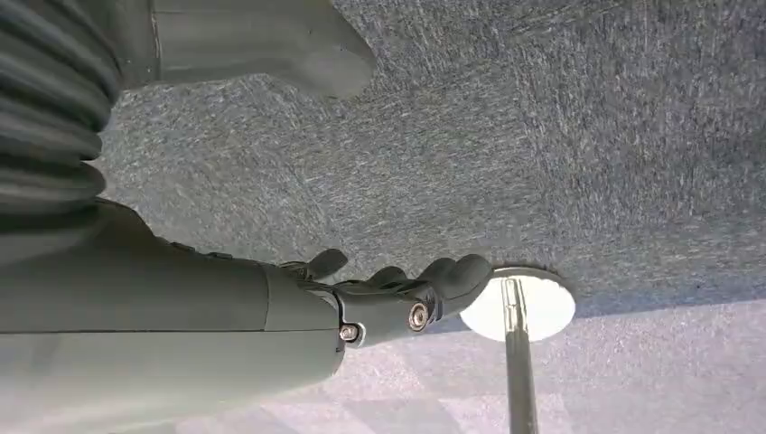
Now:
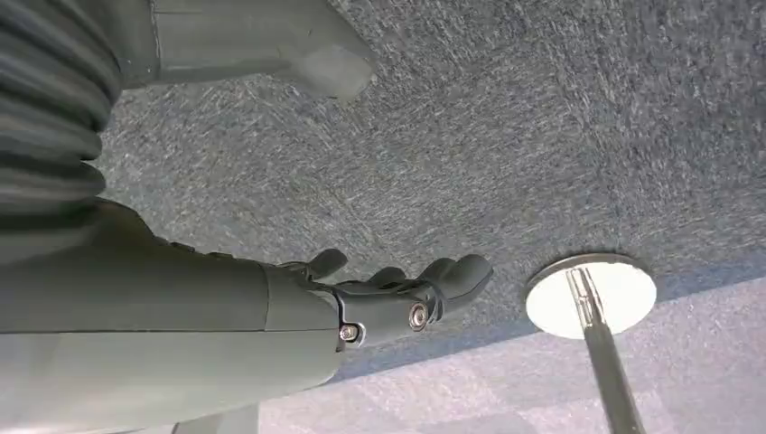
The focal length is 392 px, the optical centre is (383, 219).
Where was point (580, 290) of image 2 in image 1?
[510, 298]
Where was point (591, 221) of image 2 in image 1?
[529, 238]
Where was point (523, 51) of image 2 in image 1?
[493, 72]
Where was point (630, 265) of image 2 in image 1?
[556, 283]
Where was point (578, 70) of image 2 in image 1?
[539, 100]
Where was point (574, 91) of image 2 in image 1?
[533, 118]
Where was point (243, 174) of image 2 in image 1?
[203, 136]
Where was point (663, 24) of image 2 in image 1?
[618, 75]
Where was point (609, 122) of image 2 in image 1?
[559, 152]
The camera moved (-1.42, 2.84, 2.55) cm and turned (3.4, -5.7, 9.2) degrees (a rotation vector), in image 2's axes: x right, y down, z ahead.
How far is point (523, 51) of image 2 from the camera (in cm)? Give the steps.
Match in image 1: (493, 72)
Lens distortion: small
With the camera's turn undone = (493, 72) rotated by (-3.4, 5.7, -9.2) degrees = (510, 75)
Parallax in y = 75 − 51 = 24 px
Pixels from centre = 75 − 219 = -144 px
Depth = (focal length × move down − pixels from centre × move ahead) ÷ parallax = (392 × 2.84 − (-144) × 2.55) ÷ 24 = (1113.28 − (-367.2)) ÷ 24 = 1480.48 ÷ 24 = 61.7 cm
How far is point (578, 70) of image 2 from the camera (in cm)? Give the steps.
Match in image 1: (539, 100)
Lens distortion: small
With the camera's turn undone = (539, 100) rotated by (-3.4, 5.7, -9.2) degrees = (562, 93)
Parallax in y = 93 − 70 = 23 px
Pixels from centre = 93 − 219 = -126 px
Depth = (focal length × move down − pixels from centre × move ahead) ÷ parallax = (392 × 2.84 − (-126) × 2.55) ÷ 23 = (1113.28 − (-321.3)) ÷ 23 = 1434.58 ÷ 23 = 62.4 cm
